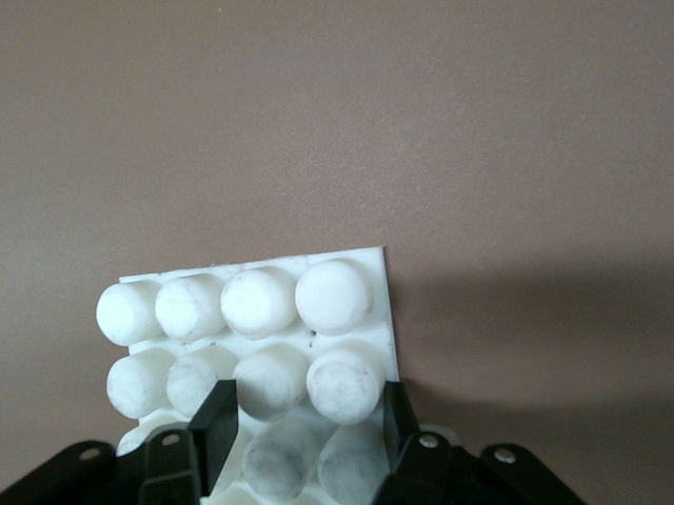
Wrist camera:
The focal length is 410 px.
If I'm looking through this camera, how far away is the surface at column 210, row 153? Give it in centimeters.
It's 18.4 cm away.
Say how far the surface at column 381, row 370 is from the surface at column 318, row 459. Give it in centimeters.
I'd say 4.3 cm.
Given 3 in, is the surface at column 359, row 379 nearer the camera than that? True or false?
false
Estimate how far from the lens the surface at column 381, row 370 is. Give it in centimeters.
It's about 14.8 cm away.
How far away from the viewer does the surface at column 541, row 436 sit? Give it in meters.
About 0.146 m from the camera.
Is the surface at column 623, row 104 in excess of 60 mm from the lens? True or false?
true
